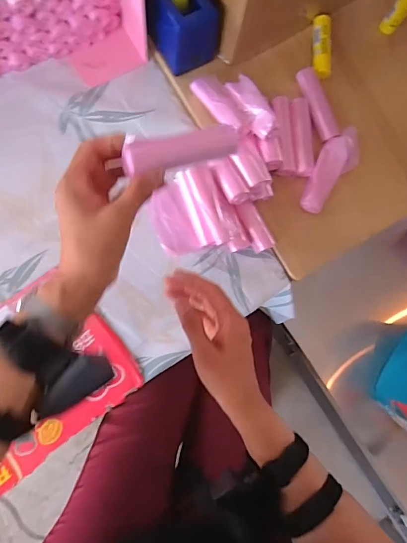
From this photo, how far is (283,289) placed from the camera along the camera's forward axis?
59.6 centimetres

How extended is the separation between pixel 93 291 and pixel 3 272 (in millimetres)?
287

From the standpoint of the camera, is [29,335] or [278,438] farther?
[278,438]

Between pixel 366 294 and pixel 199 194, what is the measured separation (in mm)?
410

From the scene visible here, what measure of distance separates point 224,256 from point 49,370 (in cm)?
32.0

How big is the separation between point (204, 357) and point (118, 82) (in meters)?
0.46

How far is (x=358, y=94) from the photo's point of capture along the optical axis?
64.6 cm

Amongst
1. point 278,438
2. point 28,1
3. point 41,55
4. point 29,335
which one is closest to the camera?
point 29,335

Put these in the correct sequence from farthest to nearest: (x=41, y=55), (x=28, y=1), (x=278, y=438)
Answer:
1. (x=41, y=55)
2. (x=28, y=1)
3. (x=278, y=438)

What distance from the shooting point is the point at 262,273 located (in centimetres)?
58.9

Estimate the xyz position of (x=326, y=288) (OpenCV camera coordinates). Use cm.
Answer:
(24.4, 3.3, 78.0)

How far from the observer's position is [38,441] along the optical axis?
52.3 cm

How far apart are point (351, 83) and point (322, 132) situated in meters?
0.11

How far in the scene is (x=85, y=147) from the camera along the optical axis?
343mm

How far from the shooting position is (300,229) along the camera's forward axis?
2.003ft

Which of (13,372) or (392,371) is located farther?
(392,371)

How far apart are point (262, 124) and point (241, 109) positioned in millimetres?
44

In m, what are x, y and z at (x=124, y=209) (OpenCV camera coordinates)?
(-0.067, -0.053, 0.336)

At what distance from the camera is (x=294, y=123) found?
605mm

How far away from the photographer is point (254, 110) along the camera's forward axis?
56.2 cm

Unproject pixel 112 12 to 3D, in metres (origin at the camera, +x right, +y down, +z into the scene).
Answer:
(-0.136, -0.385, 0.584)

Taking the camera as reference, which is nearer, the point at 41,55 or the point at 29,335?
the point at 29,335

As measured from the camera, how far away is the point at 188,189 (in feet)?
1.89
